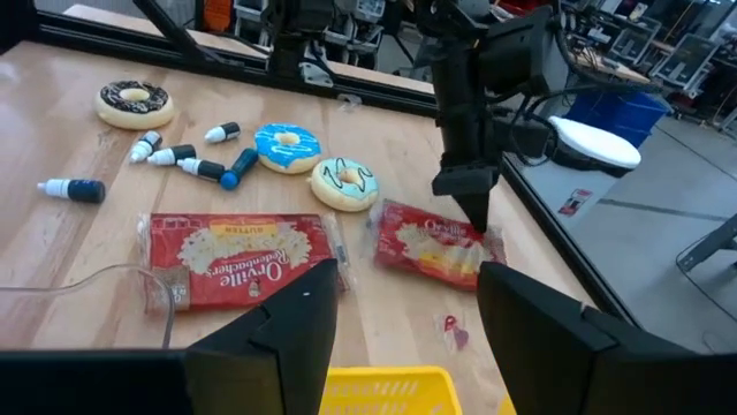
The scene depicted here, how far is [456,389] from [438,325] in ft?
0.196

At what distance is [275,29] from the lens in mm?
567

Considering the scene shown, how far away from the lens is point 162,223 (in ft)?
1.089

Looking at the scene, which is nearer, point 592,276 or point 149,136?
point 149,136

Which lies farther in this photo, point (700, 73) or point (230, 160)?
point (700, 73)

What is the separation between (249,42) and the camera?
2.326ft

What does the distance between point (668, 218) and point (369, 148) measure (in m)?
3.152

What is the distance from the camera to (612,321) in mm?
68

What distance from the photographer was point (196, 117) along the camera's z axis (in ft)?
1.636

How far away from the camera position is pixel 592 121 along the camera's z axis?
2851 millimetres

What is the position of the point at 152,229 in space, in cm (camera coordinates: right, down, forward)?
(-19.0, 1.7, 32.2)

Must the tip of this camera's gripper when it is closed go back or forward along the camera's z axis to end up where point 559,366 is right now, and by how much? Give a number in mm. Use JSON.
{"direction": "back", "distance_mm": 42}

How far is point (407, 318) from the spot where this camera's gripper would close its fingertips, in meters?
0.259

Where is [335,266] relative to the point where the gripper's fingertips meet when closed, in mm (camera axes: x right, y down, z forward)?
(-20, -3, -8)

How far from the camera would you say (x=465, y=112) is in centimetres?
38.3

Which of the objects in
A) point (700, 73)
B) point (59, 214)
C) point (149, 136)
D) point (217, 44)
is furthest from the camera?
point (700, 73)

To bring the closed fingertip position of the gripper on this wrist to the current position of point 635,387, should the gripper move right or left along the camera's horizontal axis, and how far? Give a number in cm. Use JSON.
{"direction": "right", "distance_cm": 2.6}

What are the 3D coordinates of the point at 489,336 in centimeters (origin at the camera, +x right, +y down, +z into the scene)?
(3.1, 3.3, 9.6)

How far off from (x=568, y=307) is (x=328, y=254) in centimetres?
30.7

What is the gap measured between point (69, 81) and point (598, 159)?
5.856ft

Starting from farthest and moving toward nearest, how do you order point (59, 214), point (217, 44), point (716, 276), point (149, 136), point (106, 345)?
point (716, 276) > point (217, 44) > point (149, 136) > point (59, 214) > point (106, 345)

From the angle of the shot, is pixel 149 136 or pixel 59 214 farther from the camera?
pixel 149 136

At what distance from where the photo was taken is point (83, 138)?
15.94 inches

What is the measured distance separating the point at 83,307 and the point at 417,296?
11.05 inches

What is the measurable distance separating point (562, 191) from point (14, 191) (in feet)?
6.207

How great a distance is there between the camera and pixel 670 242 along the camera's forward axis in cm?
249.4

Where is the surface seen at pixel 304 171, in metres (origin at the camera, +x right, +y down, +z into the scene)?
(-0.083, -0.049, 0.469)
